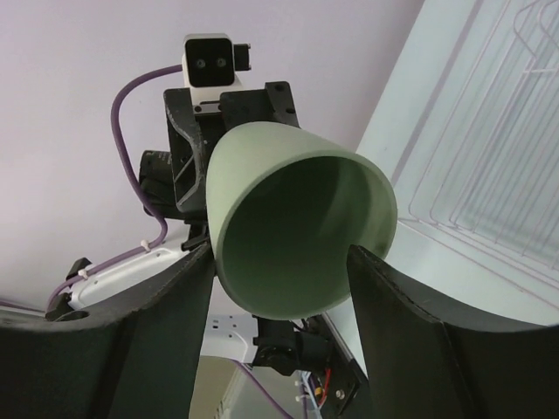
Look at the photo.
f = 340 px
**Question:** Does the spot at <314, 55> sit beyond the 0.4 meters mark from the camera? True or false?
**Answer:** true

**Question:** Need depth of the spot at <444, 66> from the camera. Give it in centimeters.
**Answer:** ~56 centimeters

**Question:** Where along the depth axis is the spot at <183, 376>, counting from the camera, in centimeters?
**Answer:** ~10 centimeters

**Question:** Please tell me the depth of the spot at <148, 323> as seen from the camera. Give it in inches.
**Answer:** ~3 inches

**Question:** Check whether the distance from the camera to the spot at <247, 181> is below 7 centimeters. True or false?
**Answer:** false

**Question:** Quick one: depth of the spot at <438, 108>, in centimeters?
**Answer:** ~54 centimeters

